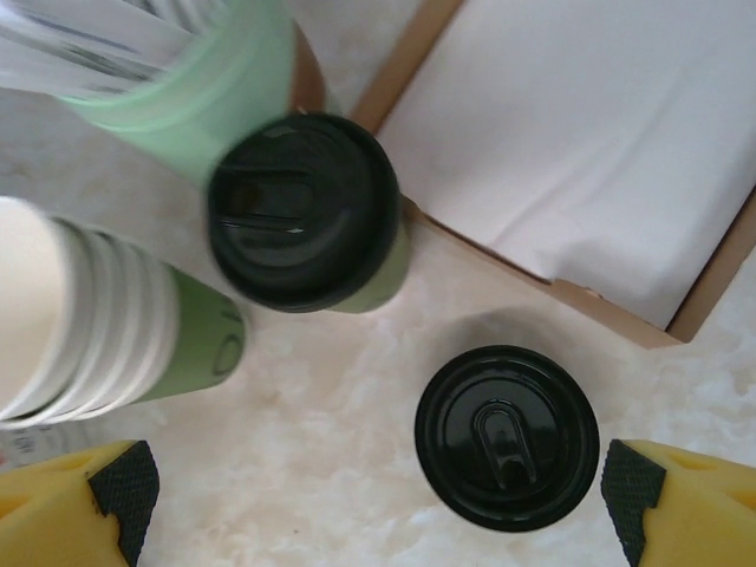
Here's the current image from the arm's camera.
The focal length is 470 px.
**Question:** Please say distance from gripper finger tip until the loose black lid located at <507, 437>.
**Answer:** around 17.1 cm

**Question:** What translation, sideways and vertical only, points the jaws at the pale green straw holder located at <178, 71>?
**Answer:** left by 7.5 cm / up by 7.1 cm

**Question:** How far ahead of the fingertips, along the gripper's axis, is the takeout coffee located at <305, 213>?
**Answer:** around 11.4 cm

**Question:** If you want to line up with the takeout coffee located at <305, 213>, is it a left or a right move?
**Answer:** left

**Question:** How far should I advance the hand so its fingertips are level with the pale green straw holder located at <178, 71>?
**Answer:** around 12.2 cm

